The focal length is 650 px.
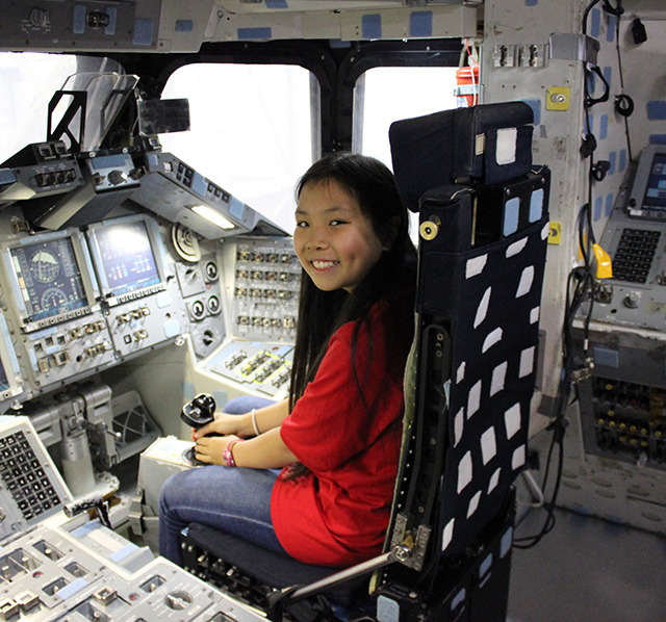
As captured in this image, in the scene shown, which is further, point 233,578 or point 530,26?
point 530,26

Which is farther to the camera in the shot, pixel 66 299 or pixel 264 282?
pixel 264 282

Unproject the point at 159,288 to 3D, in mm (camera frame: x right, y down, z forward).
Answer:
(-980, -126, 3697)

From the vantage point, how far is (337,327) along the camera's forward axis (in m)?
1.79

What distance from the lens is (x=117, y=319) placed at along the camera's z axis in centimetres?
344

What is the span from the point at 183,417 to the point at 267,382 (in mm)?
1417

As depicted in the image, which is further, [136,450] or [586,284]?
[136,450]

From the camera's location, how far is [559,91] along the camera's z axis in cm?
258

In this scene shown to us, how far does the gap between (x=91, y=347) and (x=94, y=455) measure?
2.28 ft

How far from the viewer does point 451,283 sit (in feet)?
4.40

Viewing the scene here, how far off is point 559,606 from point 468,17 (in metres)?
2.50

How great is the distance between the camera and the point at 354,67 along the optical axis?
3998mm

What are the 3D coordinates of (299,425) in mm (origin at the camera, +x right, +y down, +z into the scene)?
(-89, 302, 1715)

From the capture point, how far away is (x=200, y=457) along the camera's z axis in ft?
7.23

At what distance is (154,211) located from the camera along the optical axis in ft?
12.0

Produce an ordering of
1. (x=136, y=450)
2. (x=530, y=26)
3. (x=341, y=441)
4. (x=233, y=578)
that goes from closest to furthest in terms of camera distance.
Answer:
(x=341, y=441)
(x=233, y=578)
(x=530, y=26)
(x=136, y=450)

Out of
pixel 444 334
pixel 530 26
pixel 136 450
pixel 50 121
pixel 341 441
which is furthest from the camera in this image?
pixel 136 450

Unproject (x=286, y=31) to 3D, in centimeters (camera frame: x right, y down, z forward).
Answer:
(-23, -139, 325)

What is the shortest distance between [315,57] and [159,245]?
1.53 metres

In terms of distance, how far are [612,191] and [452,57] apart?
4.26 feet

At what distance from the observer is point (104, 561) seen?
7.22ft

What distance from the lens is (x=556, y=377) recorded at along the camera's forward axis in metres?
2.90

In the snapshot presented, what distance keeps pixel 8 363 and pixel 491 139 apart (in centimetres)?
247
